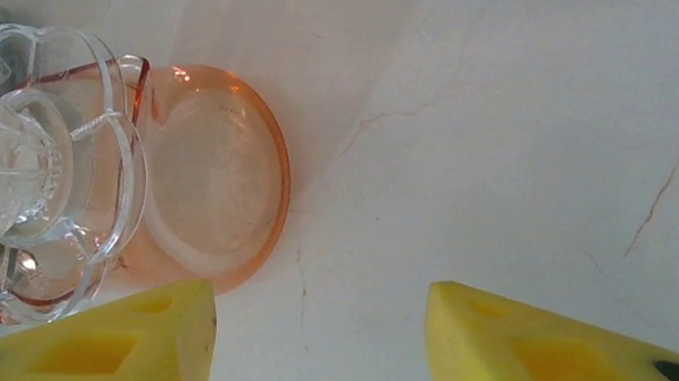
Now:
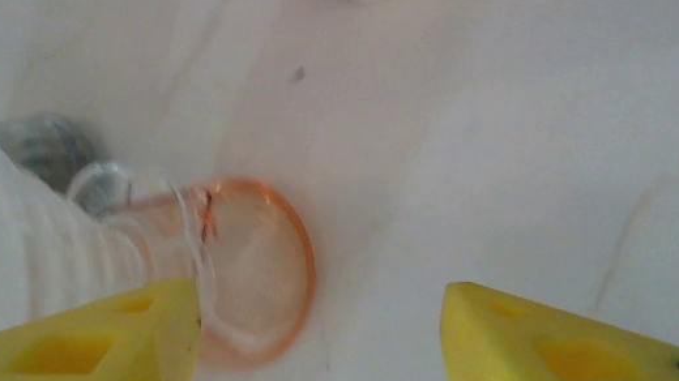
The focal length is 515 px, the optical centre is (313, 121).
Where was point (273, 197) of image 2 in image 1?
[242, 93]
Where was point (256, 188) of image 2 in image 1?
[222, 83]
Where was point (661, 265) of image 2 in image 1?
out of view
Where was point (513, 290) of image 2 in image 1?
[538, 202]
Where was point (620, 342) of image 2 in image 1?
on the gripper
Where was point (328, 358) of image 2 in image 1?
[305, 283]
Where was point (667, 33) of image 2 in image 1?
out of view
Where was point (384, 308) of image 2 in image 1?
[374, 225]
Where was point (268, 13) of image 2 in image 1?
out of view
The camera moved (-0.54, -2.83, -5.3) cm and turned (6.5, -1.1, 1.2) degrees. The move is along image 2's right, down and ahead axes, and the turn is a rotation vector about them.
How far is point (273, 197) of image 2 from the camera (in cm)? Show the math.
Match in image 1: (242, 93)
Lens distortion: small
Corrected for the turn = (242, 93) rotated by (-6.5, 1.1, -1.2) degrees = (252, 153)
Shift in y = 153 - 197 = -44 px
Pixels from centre = 153 - 121 = 32 px
Depth = (focal length × move down - pixels from centre × move ahead) / shift = (515 × (-2.83) - 32 × (-5.3)) / (-44) = (-1457.45 - (-169.6)) / (-44) = -1287.85 / (-44) = 29.3 cm
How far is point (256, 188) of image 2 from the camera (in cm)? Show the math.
Match in image 1: (222, 83)
Lens distortion: small
Corrected for the turn = (222, 83) rotated by (-6.5, 1.1, -1.2) degrees = (232, 143)
Shift in y = 143 - 188 = -45 px
Pixels from centre = 143 - 121 = 22 px
Depth = (focal length × move down - pixels from centre × move ahead) / shift = (515 × (-2.83) - 22 × (-5.3)) / (-45) = (-1457.45 - (-116.6)) / (-45) = -1340.85 / (-45) = 29.8 cm
